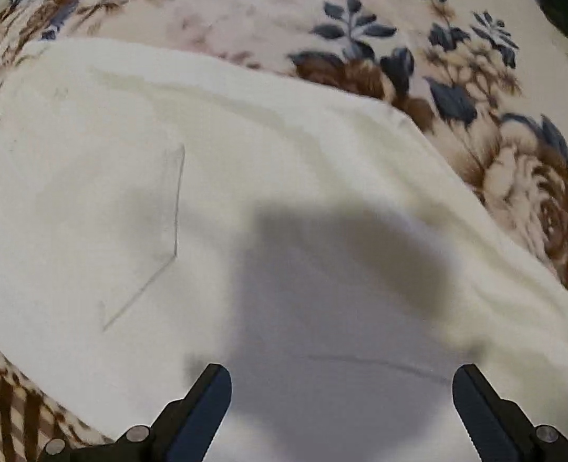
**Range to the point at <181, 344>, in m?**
0.149 m

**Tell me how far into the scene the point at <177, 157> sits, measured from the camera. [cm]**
17.7 cm

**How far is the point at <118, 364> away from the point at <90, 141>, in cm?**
13.7 cm

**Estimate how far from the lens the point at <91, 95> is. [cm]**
18.6 cm

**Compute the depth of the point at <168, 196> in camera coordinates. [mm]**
171 mm

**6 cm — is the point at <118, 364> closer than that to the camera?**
nope

